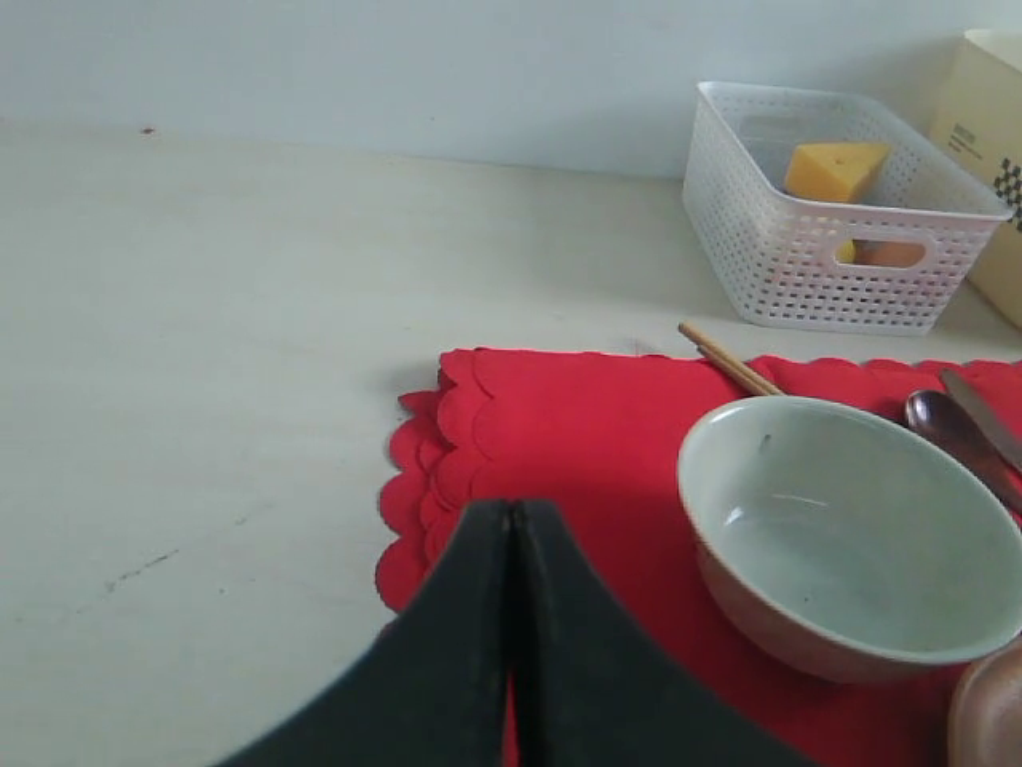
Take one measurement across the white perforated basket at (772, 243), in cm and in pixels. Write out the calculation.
Actual size ~ 21.9 cm
Opposite edges: (684, 198), (996, 227)
Size in the image = sqrt((996 - 684)**2 + (227 - 198)**2) = 313 px
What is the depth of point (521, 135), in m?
0.652
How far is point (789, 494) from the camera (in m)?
0.361
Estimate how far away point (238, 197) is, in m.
0.568
